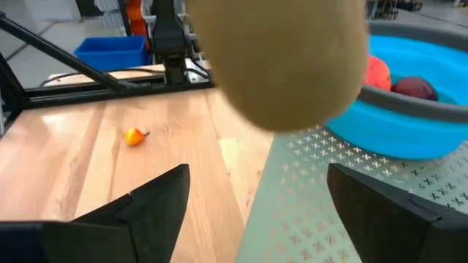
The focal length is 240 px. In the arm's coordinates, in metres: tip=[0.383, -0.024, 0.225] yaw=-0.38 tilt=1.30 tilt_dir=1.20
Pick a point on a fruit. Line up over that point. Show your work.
Fruit: pixel (281, 58)
Spot straight below the gripper: (254, 253)
Error right in the picture ≈ 0.004 m
Error up in the picture ≈ -0.015 m (measured in the arm's xy plane; from this camera angle, the point appears above the landing spot)
Picture right, in the arm's axes = (cos(yaw), sin(yaw)) = (cos(-0.38), sin(-0.38)) = (0.929, -0.371)
Picture up, in the arm's axes = (-sin(yaw), cos(yaw)) = (0.371, 0.929)
Move = error right × picture right + error up × picture up = 0.004 × (0.929, -0.371) + (-0.015) × (0.371, 0.929) = (-0.002, -0.015) m
Goal = tip + move = (0.383, -0.024) + (-0.002, -0.015) = (0.381, -0.039) m
Distance to move = √((-0.002)² + (-0.015)²) = 0.015 m
Lined up before the move (within 0.02 m)? 0.015 < 0.02, so yes
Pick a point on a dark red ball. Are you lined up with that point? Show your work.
Dark red ball: pixel (417, 88)
Spot straight below the gripper: (254, 253)
Error right in the picture ≈ 0.174 m
Error up in the picture ≈ 0.143 m
Picture right, in the arm's axes = (cos(yaw), sin(yaw)) = (cos(-0.38), sin(-0.38)) = (0.929, -0.371)
Picture up, in the arm's axes = (-sin(yaw), cos(yaw)) = (0.371, 0.929)
Move = error right × picture right + error up × picture up = 0.174 × (0.929, -0.371) + 0.143 × (0.371, 0.929) = (0.215, 0.068) m
Goal = tip + move = (0.383, -0.024) + (0.215, 0.068) = (0.598, 0.044) m
Distance to move = √(0.215² + 0.068²) = 0.225 m
Lined up (within 0.02 m)? 0.225 ≥ 0.02, so no
